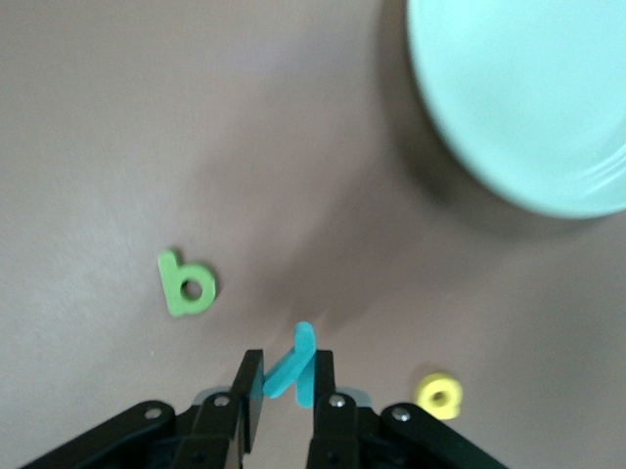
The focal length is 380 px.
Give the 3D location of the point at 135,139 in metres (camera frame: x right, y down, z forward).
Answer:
(-0.087, -0.047, 0.182)

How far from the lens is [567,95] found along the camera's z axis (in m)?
0.210

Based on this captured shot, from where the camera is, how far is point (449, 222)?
21.3 cm

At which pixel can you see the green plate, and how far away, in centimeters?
(509, 147), 20.4 centimeters

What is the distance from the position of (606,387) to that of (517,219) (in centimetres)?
13.4

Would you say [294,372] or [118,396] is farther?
[118,396]

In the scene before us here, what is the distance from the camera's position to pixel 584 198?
0.671 ft

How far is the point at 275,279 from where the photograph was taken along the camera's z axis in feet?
0.661

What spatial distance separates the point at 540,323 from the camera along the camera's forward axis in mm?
232

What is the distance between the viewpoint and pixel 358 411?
0.119m

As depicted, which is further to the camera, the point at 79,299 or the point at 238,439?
the point at 79,299

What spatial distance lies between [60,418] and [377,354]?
17.0cm

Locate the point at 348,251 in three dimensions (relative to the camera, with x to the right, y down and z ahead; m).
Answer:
(0.018, 0.008, 0.206)

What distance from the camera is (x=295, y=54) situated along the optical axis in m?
0.189

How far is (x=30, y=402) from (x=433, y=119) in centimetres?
25.4

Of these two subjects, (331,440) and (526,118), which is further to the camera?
(526,118)

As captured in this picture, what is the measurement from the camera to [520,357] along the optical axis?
233 mm

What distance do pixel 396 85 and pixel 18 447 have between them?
26.8cm
